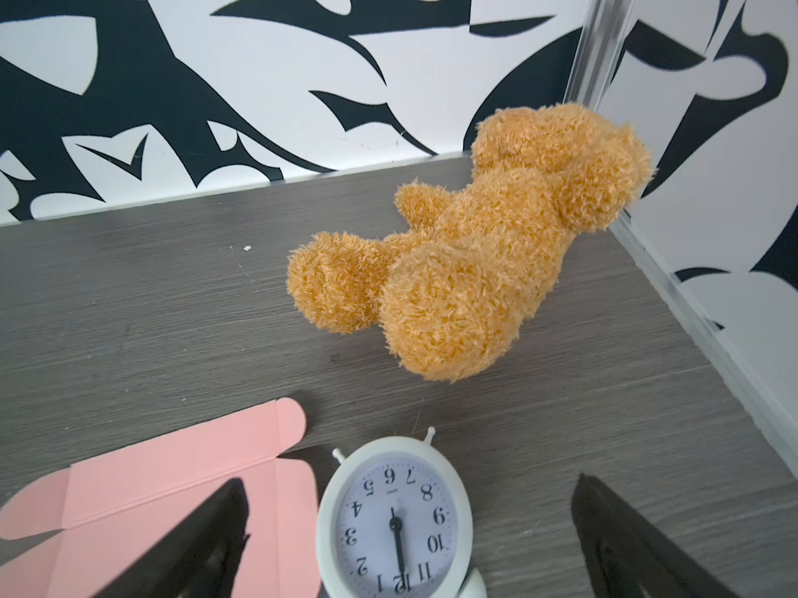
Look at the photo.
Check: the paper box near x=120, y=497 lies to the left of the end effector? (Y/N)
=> Y
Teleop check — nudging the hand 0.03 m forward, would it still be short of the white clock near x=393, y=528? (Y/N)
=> Y
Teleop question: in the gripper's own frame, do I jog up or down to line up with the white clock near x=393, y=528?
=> It's down in the gripper's frame.
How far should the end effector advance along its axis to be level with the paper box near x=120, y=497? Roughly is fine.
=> Around 9 cm to go.
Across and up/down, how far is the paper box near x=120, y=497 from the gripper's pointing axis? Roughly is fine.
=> It's 20 cm left and 13 cm down.
